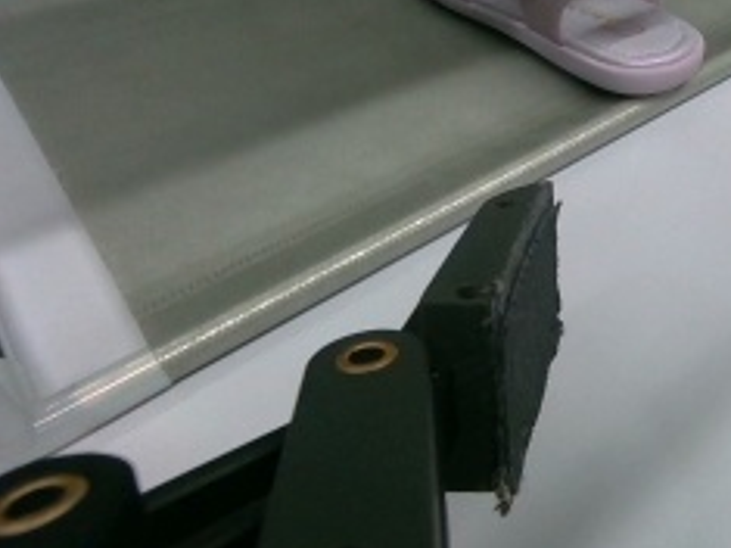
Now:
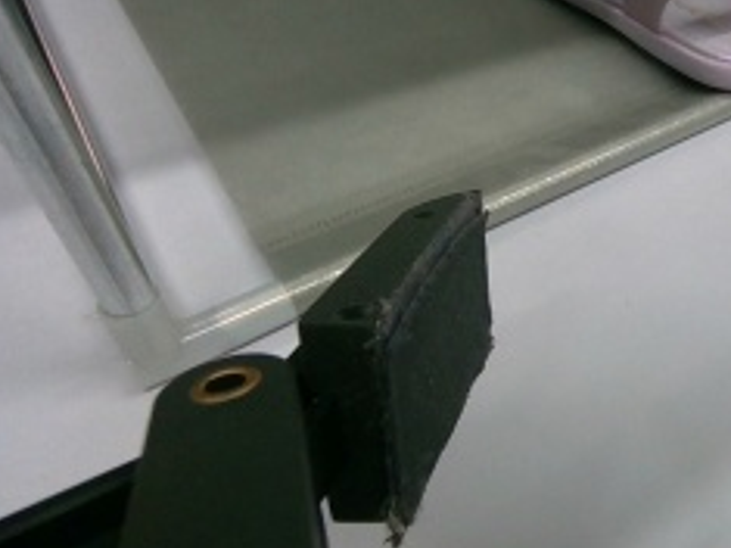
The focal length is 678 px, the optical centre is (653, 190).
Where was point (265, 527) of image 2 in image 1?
on the gripper
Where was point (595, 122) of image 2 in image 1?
[498, 143]
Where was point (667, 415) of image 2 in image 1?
[566, 447]
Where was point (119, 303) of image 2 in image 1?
out of view
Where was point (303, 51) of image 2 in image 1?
[192, 98]
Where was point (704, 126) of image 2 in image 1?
[613, 135]
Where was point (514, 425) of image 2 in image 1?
hidden
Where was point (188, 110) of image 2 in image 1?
[65, 173]
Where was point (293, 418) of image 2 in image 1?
on the gripper
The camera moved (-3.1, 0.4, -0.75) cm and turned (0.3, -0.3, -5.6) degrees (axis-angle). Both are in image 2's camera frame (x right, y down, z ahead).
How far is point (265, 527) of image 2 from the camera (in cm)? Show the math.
Match in image 1: it moves with the camera, so can't triangulate
Estimated depth: about 4.9 cm
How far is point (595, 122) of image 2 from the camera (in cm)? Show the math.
Match in image 1: (498, 143)
Lens distortion: small
Corrected for the turn = (498, 143) rotated by (-0.3, 0.3, 5.6) degrees = (507, 132)
Parallax in x = 507 - 595 = -88 px
Pixels from centre = 507 - 653 = -146 px
Depth = (focal length * move right - pixels from centre * move ahead) / parallax = (678 * (-3.1) - (-146) * (-0.75)) / (-88) = (-2101.8 - 109.5) / (-88) = -2211.3 / (-88) = 25.1 cm
